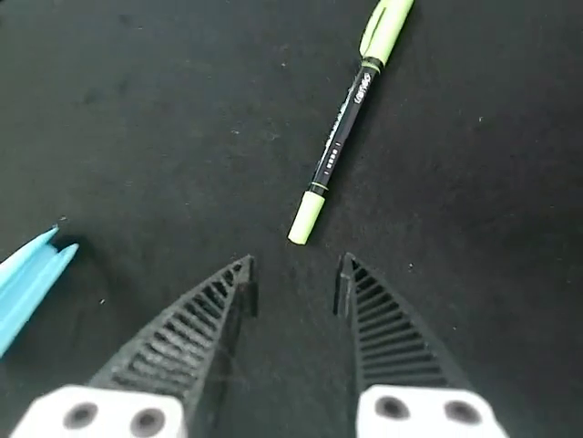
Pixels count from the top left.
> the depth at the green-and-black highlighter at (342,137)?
~0.207 metres.
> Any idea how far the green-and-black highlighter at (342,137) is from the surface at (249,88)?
~0.064 metres.
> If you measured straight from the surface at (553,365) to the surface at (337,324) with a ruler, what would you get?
~0.090 metres.
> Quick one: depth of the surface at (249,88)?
~0.232 metres.
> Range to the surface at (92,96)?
~0.273 metres.
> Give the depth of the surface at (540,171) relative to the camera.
~0.177 metres.
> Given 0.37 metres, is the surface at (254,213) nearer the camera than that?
Yes.
